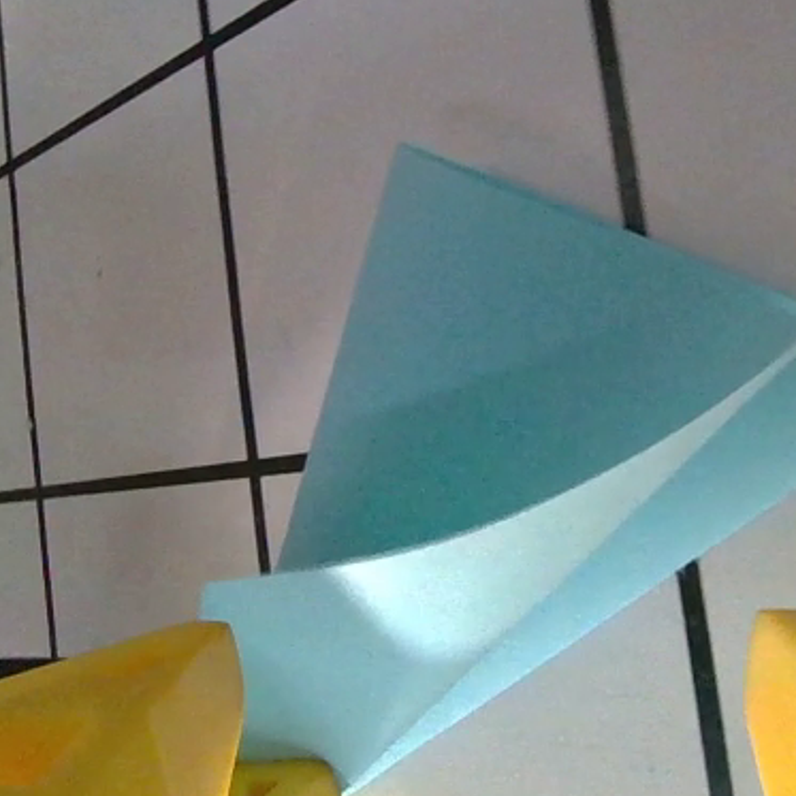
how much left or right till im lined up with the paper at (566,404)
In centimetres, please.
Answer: 1.4 centimetres right.
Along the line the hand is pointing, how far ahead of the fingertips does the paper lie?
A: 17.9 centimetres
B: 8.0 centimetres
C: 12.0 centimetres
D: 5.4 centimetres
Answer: D
